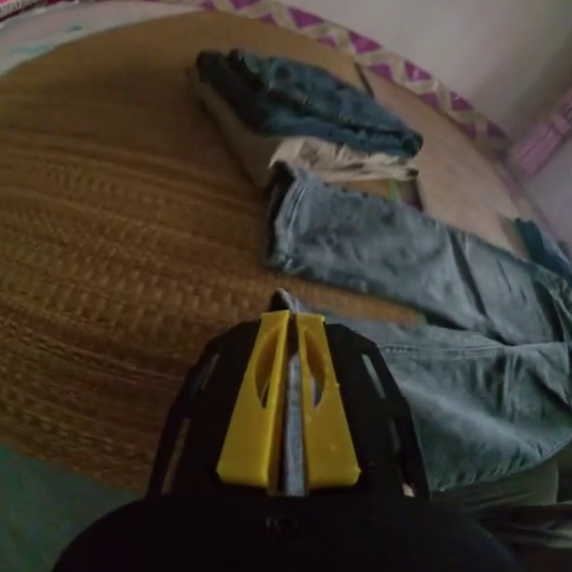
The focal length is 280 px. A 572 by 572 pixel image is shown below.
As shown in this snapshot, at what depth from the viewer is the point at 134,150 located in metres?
0.365

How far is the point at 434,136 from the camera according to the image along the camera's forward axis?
1.162m

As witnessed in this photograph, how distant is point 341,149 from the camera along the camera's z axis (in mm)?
466

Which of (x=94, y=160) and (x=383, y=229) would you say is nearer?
(x=94, y=160)

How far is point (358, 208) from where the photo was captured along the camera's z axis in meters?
0.460

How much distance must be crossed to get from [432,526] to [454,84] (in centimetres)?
252.8

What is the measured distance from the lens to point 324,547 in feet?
0.124

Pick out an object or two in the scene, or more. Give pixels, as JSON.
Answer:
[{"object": "woven mat", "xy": [34, 223]}, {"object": "jeans", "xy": [448, 322]}]

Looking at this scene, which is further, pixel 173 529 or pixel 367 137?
pixel 367 137

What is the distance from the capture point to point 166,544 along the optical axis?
3.7cm

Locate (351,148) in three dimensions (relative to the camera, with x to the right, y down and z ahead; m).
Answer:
(0.120, -0.259, 0.481)

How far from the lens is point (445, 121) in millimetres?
1685

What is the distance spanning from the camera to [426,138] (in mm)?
1043

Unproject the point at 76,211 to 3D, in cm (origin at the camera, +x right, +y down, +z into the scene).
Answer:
(-25.6, -9.6, 28.1)

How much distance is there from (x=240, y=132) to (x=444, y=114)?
222.7 cm

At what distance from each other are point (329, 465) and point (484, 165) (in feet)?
6.956

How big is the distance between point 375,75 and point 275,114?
1.707 meters

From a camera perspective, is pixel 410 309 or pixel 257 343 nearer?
pixel 257 343
